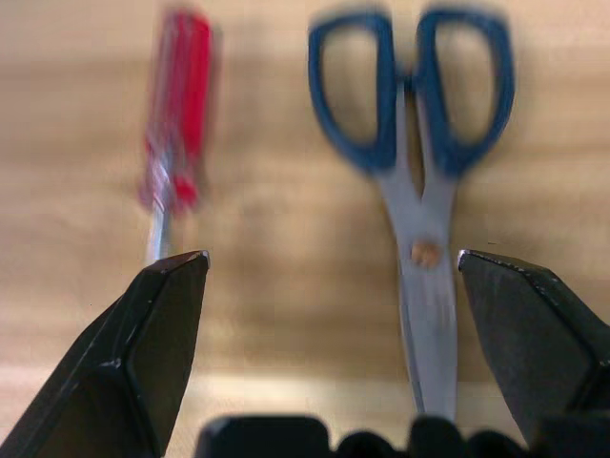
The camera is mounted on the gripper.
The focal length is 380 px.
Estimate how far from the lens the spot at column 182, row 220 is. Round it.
15 cm

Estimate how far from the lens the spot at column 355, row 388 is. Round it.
13 cm

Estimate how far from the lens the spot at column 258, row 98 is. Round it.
16 cm

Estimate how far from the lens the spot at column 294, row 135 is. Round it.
15 cm

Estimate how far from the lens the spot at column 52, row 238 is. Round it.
15 cm

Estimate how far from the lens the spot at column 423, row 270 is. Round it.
13 cm

